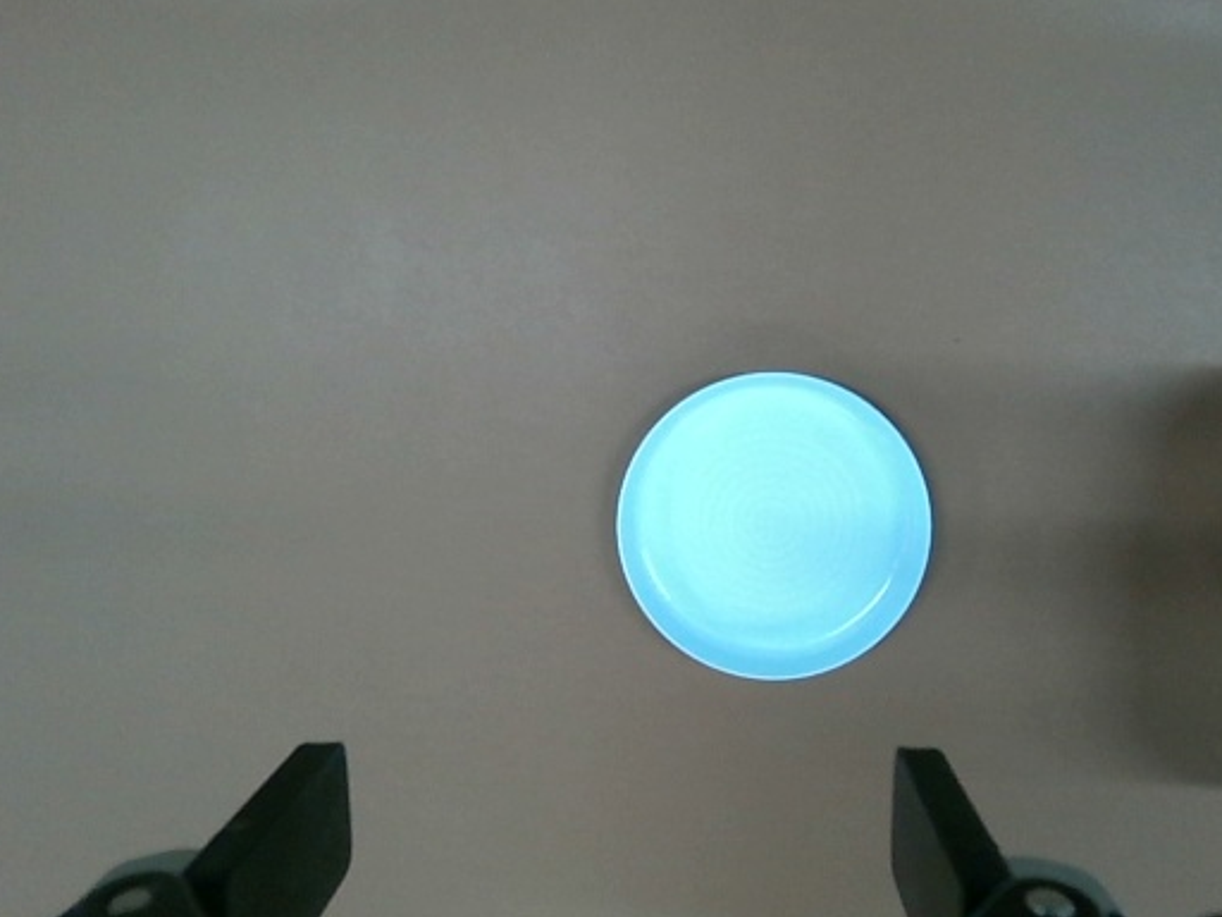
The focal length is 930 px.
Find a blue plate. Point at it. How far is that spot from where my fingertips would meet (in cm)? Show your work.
Where the fingertips would meet: at (620, 799), depth ≈ 16.4 cm
Blue plate: at (774, 505), depth ≈ 56.2 cm
Ahead = object depth − fingertip depth = 56.2 − 16.4 = 39.8 cm
Right of the fingertips ≈ 6.9 cm
Down from the fingertips ≈ -2.9 cm
Distance = √(ahead² + right² + down²) = √(39.8² + 6.9² + (-2.9)²) = 40.5 cm
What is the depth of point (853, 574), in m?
0.562
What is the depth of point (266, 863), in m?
0.121
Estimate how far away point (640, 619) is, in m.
0.584
